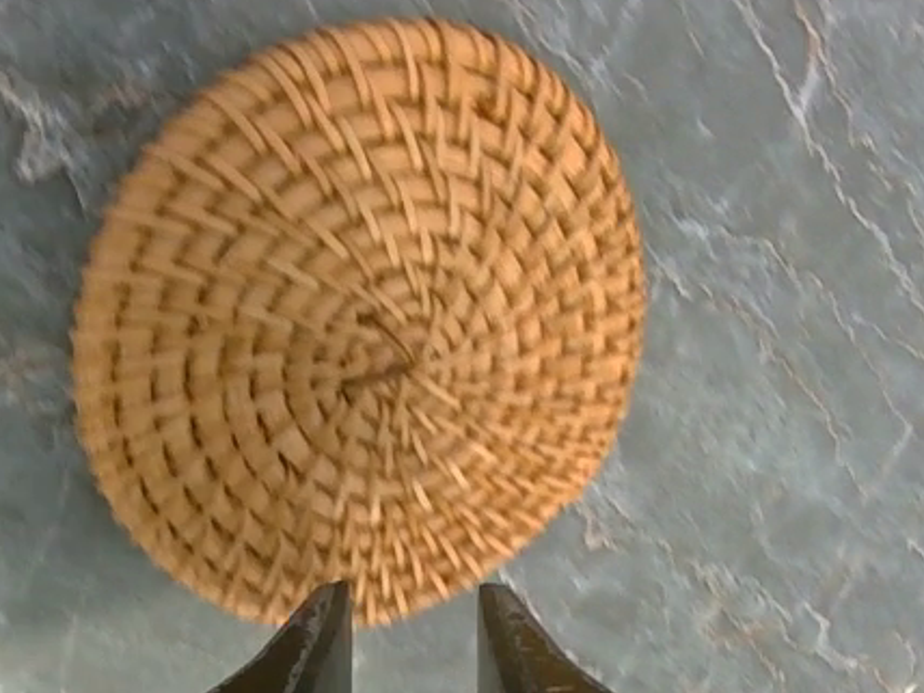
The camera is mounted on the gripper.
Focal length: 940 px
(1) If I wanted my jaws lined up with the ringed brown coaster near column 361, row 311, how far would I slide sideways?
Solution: Left: 0.7 centimetres.
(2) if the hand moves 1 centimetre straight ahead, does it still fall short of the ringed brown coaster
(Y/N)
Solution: Y.
